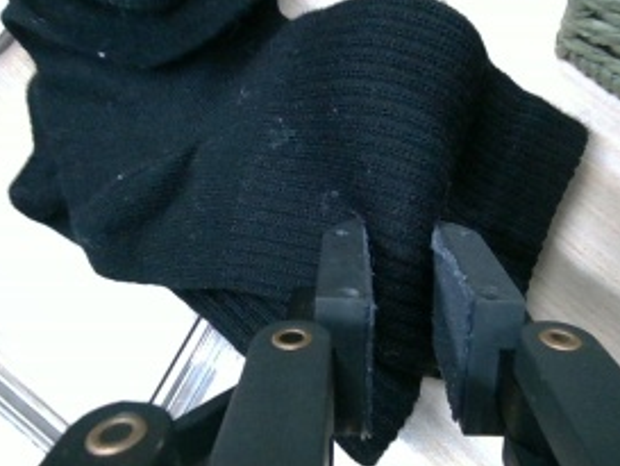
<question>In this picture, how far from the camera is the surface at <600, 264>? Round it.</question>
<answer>Roughly 12 centimeters</answer>
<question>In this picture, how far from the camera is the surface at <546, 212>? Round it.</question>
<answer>Roughly 10 centimeters</answer>
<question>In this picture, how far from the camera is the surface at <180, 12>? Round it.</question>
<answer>Roughly 14 centimeters</answer>
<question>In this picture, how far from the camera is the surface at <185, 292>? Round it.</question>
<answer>Roughly 12 centimeters</answer>
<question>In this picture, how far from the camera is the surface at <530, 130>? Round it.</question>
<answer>Roughly 10 centimeters</answer>
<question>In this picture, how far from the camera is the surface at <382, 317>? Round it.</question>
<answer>Roughly 9 centimeters</answer>
